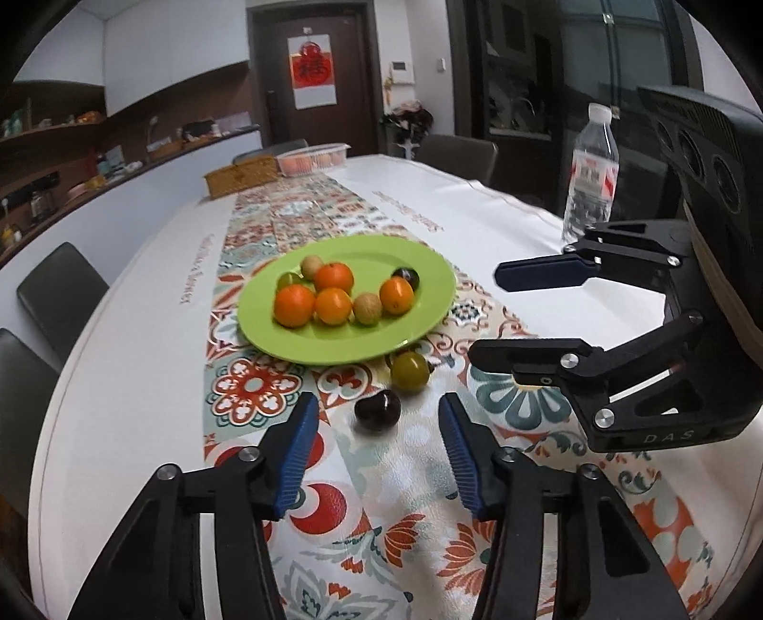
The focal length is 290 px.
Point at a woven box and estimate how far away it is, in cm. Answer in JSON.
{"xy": [237, 177], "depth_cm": 81.7}
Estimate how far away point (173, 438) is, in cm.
18.0
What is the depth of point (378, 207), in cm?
52.0
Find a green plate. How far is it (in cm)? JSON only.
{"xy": [372, 257], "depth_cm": 34.5}
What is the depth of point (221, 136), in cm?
143.5
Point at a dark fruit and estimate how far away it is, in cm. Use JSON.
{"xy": [377, 412], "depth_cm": 17.4}
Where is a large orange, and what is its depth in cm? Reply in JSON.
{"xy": [295, 300], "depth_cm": 24.6}
